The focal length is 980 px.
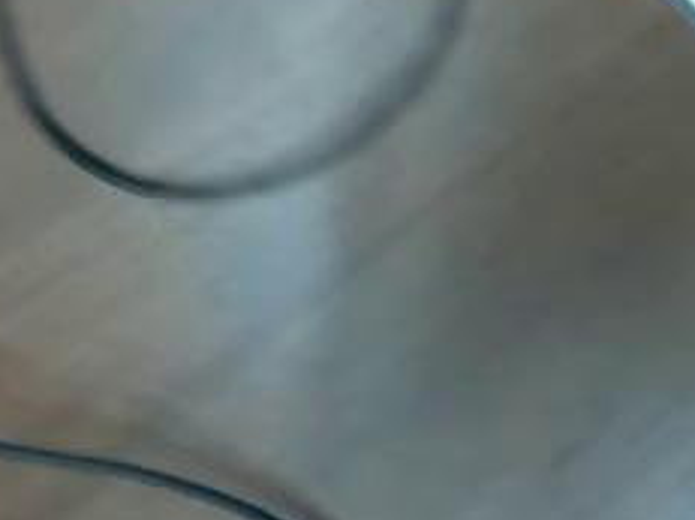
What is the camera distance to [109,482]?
0.35 meters

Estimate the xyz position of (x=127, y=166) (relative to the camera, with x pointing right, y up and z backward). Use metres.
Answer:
(-0.074, 0.032, -0.331)

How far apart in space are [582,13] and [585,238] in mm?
74

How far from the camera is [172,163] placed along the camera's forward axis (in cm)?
32.9

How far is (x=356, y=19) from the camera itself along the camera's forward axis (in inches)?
12.44

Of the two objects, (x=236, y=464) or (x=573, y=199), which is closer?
(x=573, y=199)

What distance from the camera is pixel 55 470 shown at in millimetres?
352

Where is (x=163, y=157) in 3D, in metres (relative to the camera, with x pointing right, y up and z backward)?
(-0.062, 0.035, -0.329)

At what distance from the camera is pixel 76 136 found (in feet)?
1.08

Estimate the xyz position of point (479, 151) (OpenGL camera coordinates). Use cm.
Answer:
(4.4, 3.6, -32.0)

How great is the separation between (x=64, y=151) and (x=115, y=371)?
0.08 m

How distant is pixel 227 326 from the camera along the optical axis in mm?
338

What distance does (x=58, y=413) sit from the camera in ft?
1.14

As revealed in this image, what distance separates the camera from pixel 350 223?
1.076ft

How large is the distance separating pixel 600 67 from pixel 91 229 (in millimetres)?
179

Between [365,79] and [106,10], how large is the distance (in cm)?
9.0

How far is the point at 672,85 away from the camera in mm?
312

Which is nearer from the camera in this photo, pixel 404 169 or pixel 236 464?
pixel 404 169

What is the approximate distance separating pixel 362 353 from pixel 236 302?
0.152 ft

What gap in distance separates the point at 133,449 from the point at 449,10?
18.6 cm
